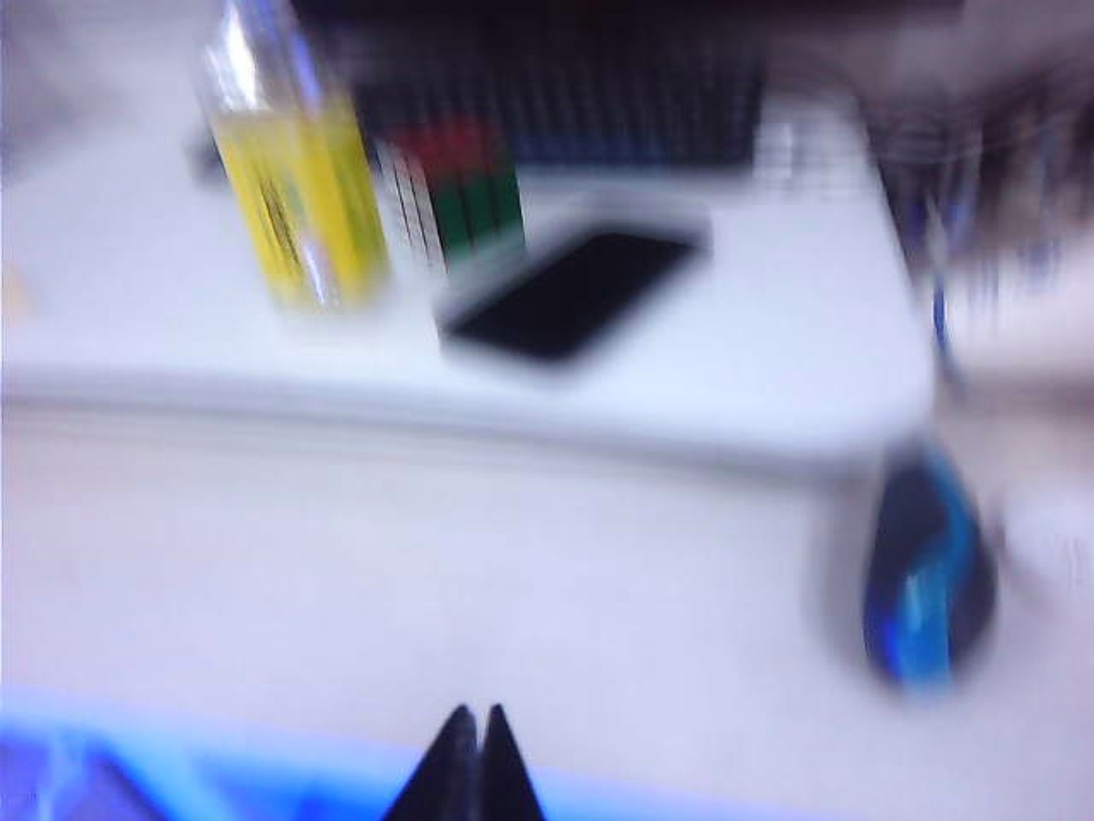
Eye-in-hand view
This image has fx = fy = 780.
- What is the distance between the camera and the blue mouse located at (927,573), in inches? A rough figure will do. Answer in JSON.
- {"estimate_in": 10}
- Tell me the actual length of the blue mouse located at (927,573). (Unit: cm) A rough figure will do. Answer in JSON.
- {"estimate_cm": 8}
